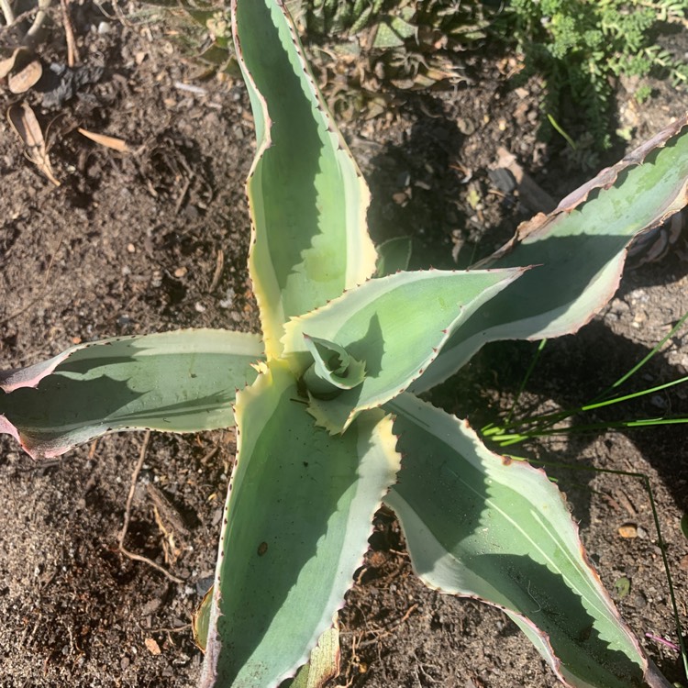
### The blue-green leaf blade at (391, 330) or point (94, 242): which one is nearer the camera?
blue-green leaf blade at (391, 330)

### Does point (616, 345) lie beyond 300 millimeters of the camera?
yes

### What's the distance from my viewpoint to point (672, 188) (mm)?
549

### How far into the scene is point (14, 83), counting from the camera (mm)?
721

